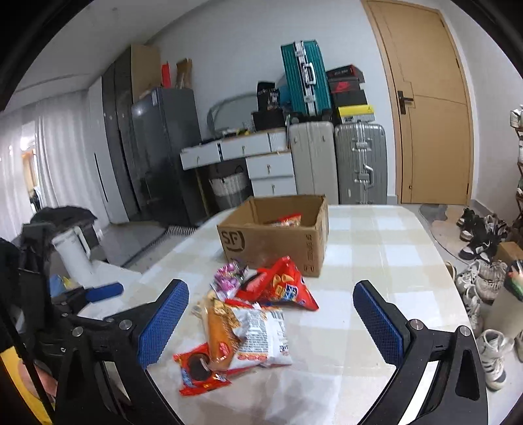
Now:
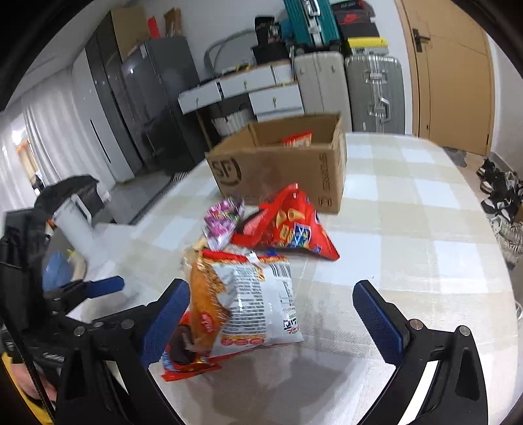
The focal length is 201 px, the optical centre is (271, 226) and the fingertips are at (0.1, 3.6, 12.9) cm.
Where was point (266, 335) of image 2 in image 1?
[268, 354]
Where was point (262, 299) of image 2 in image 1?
[266, 331]
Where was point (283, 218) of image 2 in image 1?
[278, 280]
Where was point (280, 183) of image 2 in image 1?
[275, 254]
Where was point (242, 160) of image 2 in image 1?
[246, 233]
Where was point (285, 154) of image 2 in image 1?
[281, 232]
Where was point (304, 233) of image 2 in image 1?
[293, 291]
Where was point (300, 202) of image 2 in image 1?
[290, 269]
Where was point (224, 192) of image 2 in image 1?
[228, 255]
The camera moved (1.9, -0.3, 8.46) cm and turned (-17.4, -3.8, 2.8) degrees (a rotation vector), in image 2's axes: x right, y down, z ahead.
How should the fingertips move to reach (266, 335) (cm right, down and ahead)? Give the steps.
Same point in image 1: (268, 354)
Lens distortion: too large to triangulate
Depth ≈ 12.9 cm
Right of the camera ≈ -0.3 cm
Down from the camera ≈ 7.8 cm
Offset = (right, down, depth) - fingertips = (-0.3, 7.8, 12.9) - (0.1, 3.6, 12.9) = (-0.4, 4.2, 0.0) cm
Between the fingers? no
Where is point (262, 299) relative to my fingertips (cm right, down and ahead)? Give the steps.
Same point in image 1: (266, 331)
Lens distortion: too large to triangulate
Depth ≈ 14.0 cm
Right of the camera ≈ -0.6 cm
Down from the camera ≈ 5.3 cm
Offset = (right, down, depth) - fingertips = (-0.6, 5.3, 14.0) - (0.1, 3.6, 12.9) = (-0.7, 1.7, 1.1) cm
Between the fingers? no
